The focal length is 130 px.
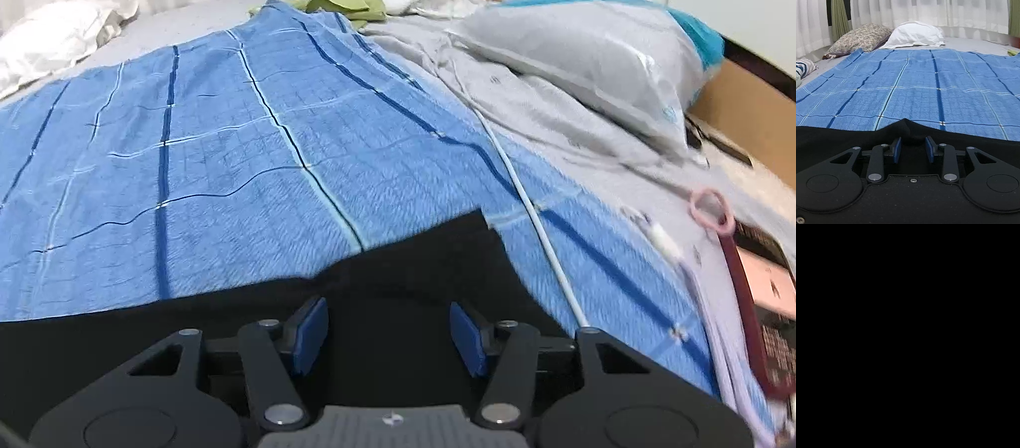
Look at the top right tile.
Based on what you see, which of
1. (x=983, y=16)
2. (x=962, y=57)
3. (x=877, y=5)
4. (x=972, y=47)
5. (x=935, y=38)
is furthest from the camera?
(x=877, y=5)

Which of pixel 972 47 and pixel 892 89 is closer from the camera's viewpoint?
pixel 892 89

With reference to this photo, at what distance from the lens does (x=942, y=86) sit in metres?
0.29

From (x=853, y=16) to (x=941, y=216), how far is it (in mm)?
1853

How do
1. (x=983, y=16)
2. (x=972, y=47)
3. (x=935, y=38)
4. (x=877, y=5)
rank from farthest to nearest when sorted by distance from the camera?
1. (x=877, y=5)
2. (x=983, y=16)
3. (x=935, y=38)
4. (x=972, y=47)

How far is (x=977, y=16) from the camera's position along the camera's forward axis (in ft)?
3.30

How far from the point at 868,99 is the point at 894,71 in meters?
0.16

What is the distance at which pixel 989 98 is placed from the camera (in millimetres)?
238

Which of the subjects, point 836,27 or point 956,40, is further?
point 836,27

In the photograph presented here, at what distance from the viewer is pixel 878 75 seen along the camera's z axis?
0.38m

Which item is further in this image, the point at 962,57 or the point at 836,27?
the point at 836,27

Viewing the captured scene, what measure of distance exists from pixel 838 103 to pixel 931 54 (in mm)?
429

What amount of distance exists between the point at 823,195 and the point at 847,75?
0.46 metres

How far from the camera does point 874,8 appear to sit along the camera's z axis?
1.15 meters

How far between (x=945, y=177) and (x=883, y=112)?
0.19 metres

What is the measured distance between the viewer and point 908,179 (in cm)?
6.1

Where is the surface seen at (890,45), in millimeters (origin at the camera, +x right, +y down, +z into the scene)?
(-126, -472, 829)

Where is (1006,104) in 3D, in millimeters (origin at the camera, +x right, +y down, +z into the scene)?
(211, -15, 217)

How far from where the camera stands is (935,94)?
26.9 cm

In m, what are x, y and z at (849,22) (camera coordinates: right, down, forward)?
(-0.779, -1.150, 1.242)

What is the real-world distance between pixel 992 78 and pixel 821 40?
167.6 cm

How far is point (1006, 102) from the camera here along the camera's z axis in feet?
0.73

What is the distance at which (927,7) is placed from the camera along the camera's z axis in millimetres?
1072
